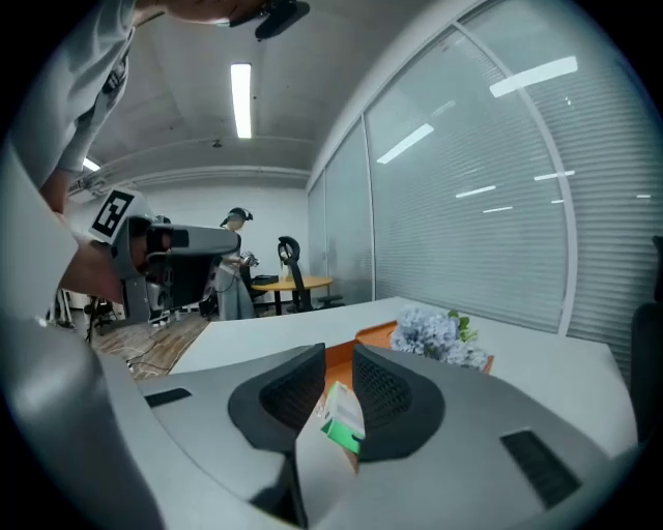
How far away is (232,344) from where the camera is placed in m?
0.433

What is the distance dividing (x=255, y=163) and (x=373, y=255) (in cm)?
428.7

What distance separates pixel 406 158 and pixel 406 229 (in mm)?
506

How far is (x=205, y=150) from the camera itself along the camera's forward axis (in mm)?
2987

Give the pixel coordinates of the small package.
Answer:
(342,417)

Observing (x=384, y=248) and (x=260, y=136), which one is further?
(x=260, y=136)

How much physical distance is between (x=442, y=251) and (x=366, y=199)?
90.7 centimetres

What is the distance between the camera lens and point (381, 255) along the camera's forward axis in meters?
1.231

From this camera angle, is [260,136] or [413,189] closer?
[413,189]

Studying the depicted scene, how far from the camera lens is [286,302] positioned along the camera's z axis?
4.470 metres

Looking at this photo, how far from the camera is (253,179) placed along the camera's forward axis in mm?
3701

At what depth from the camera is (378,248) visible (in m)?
1.267

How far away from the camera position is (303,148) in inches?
137.04

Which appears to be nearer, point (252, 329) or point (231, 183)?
point (252, 329)

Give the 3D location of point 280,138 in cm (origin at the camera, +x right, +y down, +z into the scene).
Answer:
(-104.3, -251.7, 254.1)

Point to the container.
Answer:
(375, 333)

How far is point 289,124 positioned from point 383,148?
3.241 meters

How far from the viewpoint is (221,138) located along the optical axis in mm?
2207

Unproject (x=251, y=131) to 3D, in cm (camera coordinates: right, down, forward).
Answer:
(-139.0, -226.4, 202.1)
